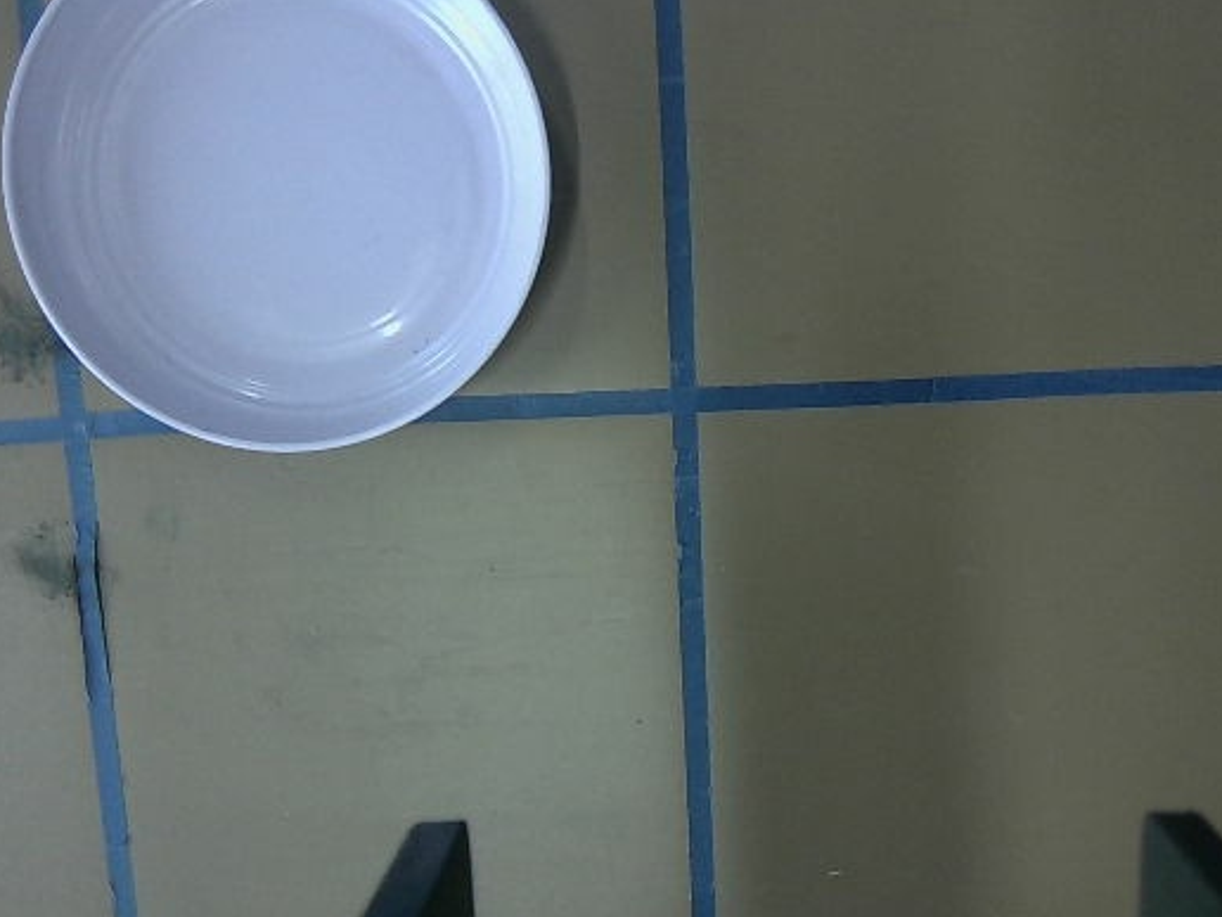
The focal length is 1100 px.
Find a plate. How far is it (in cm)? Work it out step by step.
Position in the image: (275, 148)
Edges: (3, 170), (548, 170)
Apparent span = 548 - 3 = 545 px
True span ≈ 19.6 cm
Depth = focal length * true span / apparent span = 1100 * 19.6 / 545 = 39.6 cm
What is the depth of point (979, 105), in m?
0.413
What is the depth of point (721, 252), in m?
0.420
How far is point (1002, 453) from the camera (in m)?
0.429
